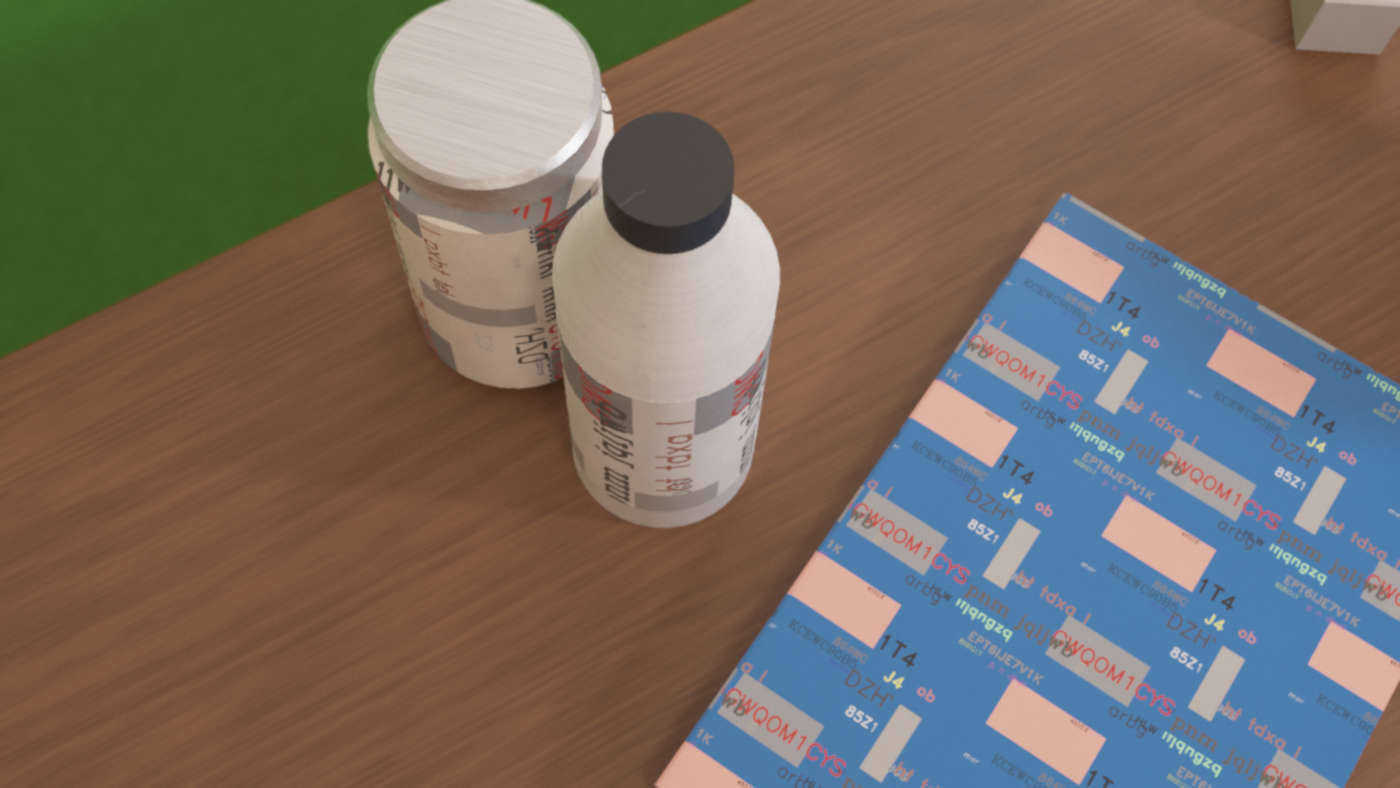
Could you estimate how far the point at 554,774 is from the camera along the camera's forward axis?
47.5 cm

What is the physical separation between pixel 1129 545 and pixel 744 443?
0.388 ft

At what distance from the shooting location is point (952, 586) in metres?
0.477

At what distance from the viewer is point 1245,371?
0.507 meters

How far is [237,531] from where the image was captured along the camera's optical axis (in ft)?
1.647

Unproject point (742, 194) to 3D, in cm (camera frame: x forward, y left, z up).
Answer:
(55.5, -1.4, 6.8)

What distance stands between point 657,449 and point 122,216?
69.8 cm

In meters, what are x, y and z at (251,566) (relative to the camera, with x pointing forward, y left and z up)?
(0.498, 0.137, -0.052)

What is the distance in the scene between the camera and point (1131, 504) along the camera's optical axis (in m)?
0.488

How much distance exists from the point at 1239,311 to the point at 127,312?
0.356m

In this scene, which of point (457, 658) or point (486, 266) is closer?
point (486, 266)

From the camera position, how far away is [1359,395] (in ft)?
1.656

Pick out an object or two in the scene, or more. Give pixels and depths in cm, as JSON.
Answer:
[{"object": "bottle", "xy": [665, 324], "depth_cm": 39.1}]

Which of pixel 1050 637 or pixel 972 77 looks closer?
pixel 1050 637

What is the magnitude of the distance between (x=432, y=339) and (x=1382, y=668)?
299mm

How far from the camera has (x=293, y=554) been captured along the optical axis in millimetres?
500

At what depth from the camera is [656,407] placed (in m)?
0.420
